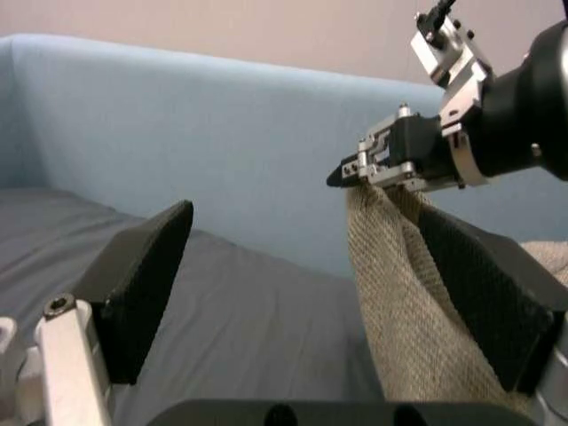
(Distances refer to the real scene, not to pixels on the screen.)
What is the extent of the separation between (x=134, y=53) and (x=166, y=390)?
0.718 m

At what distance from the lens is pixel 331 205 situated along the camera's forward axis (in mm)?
740

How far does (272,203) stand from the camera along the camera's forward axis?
78.4 centimetres

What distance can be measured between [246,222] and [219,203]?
3.49 inches

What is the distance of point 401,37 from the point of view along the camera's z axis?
2.410 ft

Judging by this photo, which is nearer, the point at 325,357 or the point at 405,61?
the point at 325,357

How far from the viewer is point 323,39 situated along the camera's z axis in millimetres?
783

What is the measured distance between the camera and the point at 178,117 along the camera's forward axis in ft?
2.651

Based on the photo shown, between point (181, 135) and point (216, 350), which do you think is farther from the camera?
point (181, 135)

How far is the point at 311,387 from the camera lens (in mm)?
385

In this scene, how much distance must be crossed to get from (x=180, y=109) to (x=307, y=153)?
14.55 inches

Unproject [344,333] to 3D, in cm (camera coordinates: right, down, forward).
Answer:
(10.7, 14.8, 47.9)

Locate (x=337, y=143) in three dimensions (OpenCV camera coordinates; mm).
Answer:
(140, -132, 708)

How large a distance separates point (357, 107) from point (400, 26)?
0.217 metres

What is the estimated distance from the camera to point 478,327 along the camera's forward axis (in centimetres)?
9.2

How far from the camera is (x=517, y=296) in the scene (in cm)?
7.8

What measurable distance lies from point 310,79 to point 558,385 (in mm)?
709

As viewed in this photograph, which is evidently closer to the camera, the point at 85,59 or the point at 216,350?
the point at 216,350

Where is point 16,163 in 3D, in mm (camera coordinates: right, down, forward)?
(-884, -129, 955)

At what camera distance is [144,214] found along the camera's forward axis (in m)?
0.909
